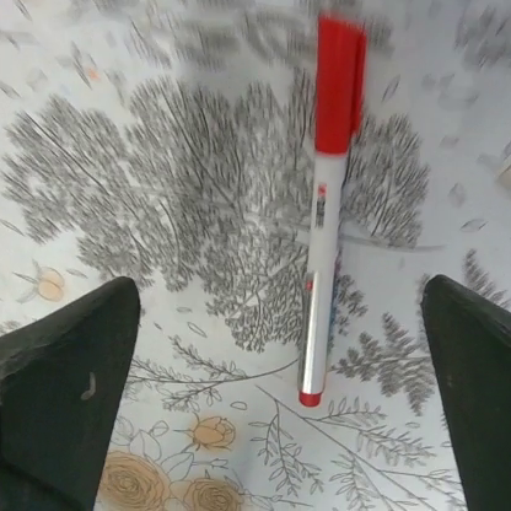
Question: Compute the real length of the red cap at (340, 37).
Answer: close to 41 mm

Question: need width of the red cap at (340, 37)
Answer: The red cap at (340, 37): about 15 mm.

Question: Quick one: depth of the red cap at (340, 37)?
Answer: The camera is 163 mm from the red cap at (340, 37).

